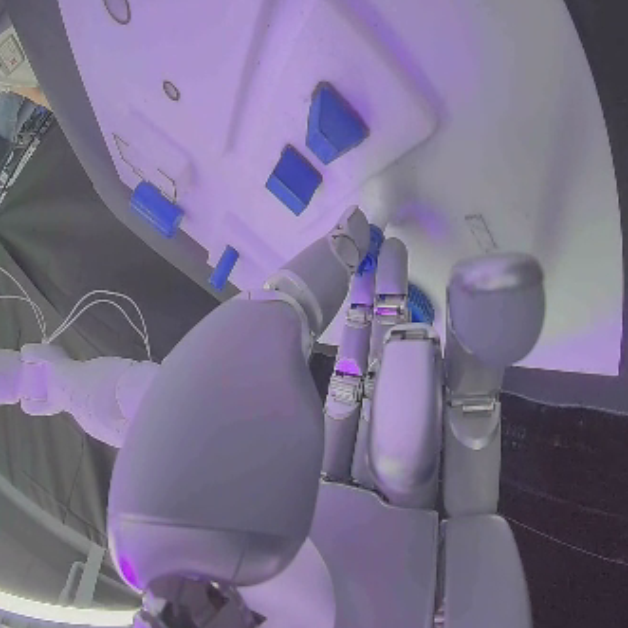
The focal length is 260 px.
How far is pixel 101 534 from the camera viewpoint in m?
0.801

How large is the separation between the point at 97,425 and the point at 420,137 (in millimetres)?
417

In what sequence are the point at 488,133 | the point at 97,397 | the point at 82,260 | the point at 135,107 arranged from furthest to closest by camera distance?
the point at 82,260, the point at 97,397, the point at 135,107, the point at 488,133

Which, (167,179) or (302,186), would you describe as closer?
(302,186)

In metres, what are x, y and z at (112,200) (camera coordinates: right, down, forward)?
(-0.516, -0.246, 0.523)

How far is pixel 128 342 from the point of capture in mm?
1001

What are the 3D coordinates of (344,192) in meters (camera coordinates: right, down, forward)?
(0.015, -0.049, 0.125)

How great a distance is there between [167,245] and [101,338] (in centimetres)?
75.2

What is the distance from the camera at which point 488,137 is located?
0.231 ft

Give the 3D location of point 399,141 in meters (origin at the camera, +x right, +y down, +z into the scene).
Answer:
(0.032, -0.051, 0.086)

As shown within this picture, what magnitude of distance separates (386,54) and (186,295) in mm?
1013

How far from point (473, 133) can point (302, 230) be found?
118 millimetres

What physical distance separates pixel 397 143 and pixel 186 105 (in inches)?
4.85

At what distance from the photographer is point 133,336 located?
3.277 feet

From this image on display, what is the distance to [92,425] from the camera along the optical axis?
26.6 centimetres

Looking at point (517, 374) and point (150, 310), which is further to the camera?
point (150, 310)

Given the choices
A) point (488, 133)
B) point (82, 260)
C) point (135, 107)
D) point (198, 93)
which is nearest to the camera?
point (488, 133)

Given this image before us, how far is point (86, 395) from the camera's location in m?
0.272

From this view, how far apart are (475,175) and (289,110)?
0.261 ft

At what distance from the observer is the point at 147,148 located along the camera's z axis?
0.166 m

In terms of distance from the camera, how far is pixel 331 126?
0.271 feet

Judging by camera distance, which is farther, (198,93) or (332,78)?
(198,93)

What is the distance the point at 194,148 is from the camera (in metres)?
0.160
